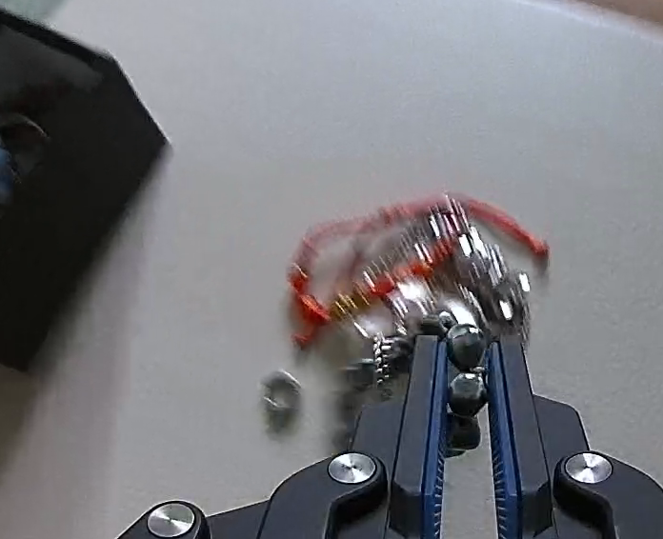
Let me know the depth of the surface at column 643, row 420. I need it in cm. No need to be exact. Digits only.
17

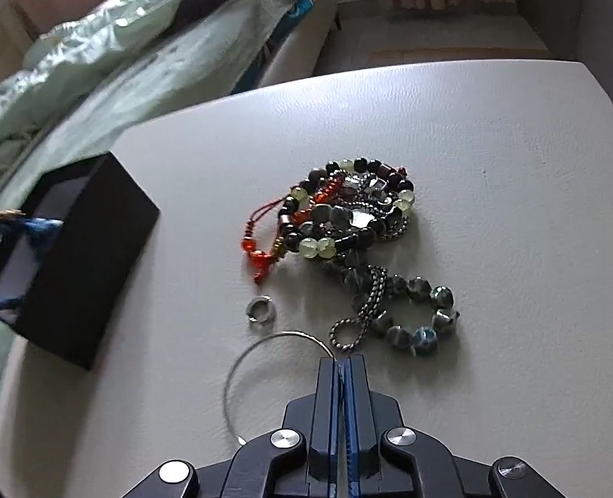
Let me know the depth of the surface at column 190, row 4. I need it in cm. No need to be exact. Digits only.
60

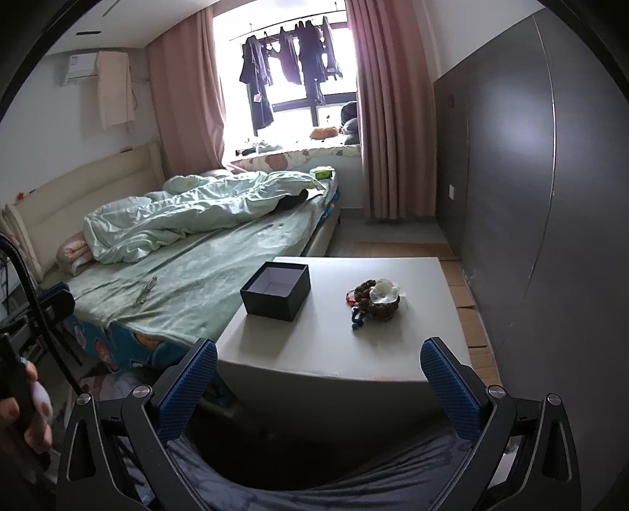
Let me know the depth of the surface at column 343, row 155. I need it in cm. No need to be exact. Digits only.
181

